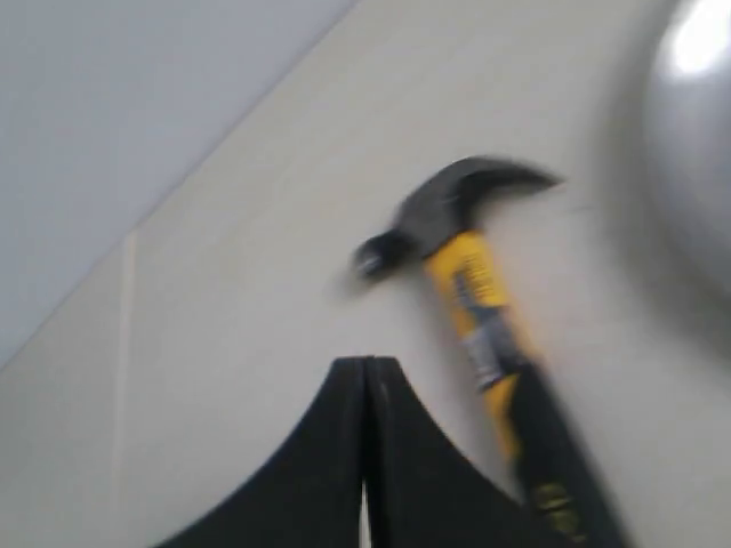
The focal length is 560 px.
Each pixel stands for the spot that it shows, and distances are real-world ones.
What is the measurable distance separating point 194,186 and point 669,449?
429 millimetres

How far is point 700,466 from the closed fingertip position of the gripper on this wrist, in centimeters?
13.9

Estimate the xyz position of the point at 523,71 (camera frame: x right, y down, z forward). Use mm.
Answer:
(81, -89, 285)

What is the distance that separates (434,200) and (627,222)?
0.280 ft

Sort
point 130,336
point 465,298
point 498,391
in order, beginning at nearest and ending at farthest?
point 498,391, point 465,298, point 130,336

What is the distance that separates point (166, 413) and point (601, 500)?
13.75 inches

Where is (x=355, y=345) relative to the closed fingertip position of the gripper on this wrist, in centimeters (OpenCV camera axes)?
(-0.6, 2.3, 20.0)

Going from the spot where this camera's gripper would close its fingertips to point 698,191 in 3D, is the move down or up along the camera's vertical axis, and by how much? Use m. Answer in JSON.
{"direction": "up", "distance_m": 0.053}

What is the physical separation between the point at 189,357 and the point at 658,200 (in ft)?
1.171

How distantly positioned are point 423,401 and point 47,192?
0.427 m

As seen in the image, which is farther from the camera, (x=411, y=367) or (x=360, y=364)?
(x=411, y=367)

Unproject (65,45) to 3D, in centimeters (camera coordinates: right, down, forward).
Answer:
(-20.8, -14.3, 39.8)

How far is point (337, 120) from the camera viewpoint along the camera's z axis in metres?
0.385

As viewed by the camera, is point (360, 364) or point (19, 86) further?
point (19, 86)

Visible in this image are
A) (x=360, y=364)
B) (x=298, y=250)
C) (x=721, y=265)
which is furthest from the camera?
(x=298, y=250)

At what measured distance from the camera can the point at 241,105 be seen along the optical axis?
0.478 m

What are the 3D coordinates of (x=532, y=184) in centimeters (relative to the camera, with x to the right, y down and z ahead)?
(7.9, -3.0, 26.4)

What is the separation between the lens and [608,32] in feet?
0.843

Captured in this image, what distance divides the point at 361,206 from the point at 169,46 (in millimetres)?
198

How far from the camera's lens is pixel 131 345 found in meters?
0.526

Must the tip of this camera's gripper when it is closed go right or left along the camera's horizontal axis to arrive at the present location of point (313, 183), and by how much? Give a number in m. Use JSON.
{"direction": "left", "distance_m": 0.036}

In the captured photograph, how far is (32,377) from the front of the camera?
701mm

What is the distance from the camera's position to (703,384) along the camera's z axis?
196 mm

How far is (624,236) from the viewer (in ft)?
0.749

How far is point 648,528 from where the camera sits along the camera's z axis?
7.76 inches

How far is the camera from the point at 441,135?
31.4 centimetres
